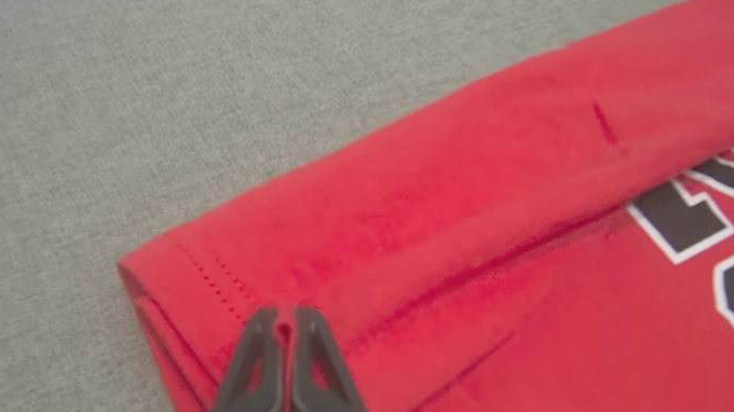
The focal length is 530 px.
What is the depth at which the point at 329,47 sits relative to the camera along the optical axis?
20.7 centimetres

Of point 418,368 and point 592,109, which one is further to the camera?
point 592,109

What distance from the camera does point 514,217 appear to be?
0.15 meters

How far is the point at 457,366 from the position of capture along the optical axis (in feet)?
0.43

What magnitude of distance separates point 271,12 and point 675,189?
15.5 cm

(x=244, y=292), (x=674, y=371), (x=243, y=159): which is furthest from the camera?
(x=243, y=159)

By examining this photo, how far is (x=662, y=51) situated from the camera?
0.21 m

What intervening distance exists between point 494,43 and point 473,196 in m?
0.09

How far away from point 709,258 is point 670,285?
0.73 inches

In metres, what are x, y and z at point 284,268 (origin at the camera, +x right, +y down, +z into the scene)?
(-0.020, 0.015, 0.130)

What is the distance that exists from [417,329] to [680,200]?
10.0 cm

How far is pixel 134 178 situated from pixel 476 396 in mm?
113

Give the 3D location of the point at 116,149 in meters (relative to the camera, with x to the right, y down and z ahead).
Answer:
(-0.078, -0.018, 0.162)

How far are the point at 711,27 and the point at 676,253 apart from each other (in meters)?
0.10

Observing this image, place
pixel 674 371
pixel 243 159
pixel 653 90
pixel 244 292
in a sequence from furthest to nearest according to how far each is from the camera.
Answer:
pixel 653 90 > pixel 243 159 > pixel 674 371 > pixel 244 292

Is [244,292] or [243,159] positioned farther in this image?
[243,159]

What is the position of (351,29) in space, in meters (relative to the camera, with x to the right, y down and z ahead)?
(-0.007, -0.068, 0.216)

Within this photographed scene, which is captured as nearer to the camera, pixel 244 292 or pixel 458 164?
pixel 244 292

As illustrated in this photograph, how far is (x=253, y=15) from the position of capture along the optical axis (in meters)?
0.21

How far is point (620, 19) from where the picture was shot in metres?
0.25

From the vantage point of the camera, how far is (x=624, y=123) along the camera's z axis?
17.9 centimetres

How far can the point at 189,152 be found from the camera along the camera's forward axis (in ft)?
0.54

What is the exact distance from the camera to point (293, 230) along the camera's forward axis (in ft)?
0.45
